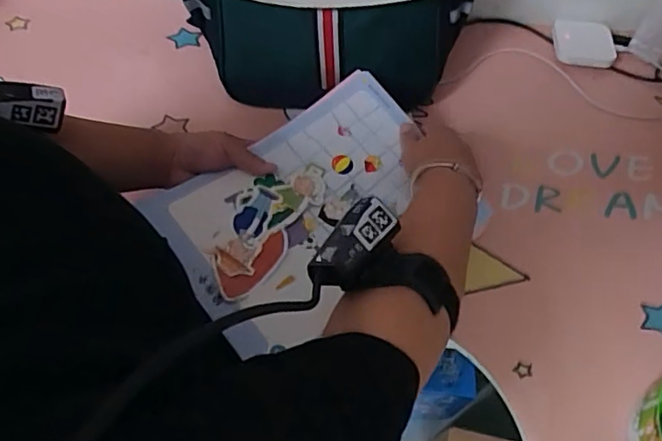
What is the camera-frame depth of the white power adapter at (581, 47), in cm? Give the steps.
Opposite edges: (553, 44), (615, 44)
Physical size parallel to the image plane ≈ 8.2 cm
Size in the image = 615 - 553 = 62 px
Focal length ≈ 550 px
Distance = focal length * physical size / size in the image = 550 * 8.2 / 62 = 72.7 cm
